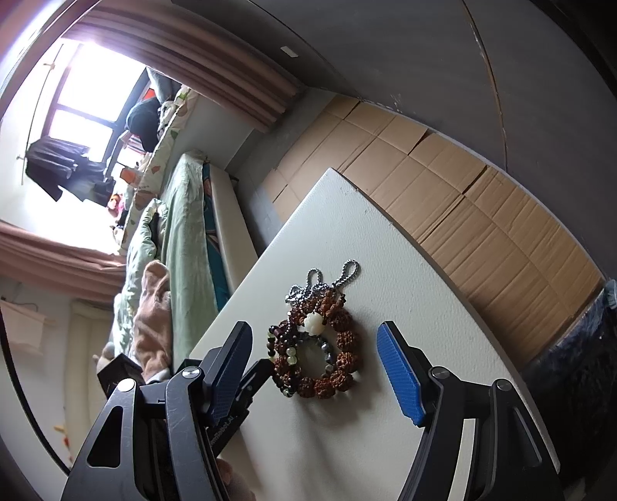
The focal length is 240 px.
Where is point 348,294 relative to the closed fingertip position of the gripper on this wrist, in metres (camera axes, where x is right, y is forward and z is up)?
(0.030, 0.073, 0.011)

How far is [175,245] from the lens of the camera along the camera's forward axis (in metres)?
0.70

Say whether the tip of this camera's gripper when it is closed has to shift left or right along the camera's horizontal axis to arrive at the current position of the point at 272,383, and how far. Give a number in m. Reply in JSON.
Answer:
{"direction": "left", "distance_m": 0.046}

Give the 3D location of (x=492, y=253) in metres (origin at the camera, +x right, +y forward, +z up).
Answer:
(0.435, 0.453, 0.029)

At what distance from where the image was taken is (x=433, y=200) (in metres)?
0.59

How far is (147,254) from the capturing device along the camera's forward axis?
74.6 cm

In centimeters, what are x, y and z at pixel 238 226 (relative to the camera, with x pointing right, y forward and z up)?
(-32.9, 102.4, 17.5)

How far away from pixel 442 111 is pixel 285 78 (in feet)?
3.77

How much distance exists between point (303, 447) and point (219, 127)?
1.71 meters

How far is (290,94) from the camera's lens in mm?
1254

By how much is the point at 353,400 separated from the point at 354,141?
0.95m

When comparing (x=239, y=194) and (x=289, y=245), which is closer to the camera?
(x=289, y=245)

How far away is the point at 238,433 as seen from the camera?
0.859 feet

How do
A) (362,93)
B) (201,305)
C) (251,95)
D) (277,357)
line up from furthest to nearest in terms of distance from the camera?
(251,95) → (362,93) → (201,305) → (277,357)

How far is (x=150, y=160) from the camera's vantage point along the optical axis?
49.76 inches

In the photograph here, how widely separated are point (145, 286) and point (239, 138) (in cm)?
127.1

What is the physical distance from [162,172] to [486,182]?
1807mm

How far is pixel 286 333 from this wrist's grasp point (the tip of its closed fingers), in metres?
0.09

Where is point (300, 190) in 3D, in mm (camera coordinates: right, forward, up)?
(-52, 1031, 337)

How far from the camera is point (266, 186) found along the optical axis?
4.119ft

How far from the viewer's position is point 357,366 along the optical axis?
0.559 ft

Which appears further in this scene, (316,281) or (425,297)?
(316,281)

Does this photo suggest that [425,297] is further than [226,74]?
No

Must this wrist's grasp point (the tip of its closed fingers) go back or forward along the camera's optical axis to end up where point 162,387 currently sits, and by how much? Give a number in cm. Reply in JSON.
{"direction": "back", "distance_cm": 6.2}

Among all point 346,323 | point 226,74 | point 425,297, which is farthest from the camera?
point 226,74

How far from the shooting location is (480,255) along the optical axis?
0.47 metres

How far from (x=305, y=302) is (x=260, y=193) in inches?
46.73
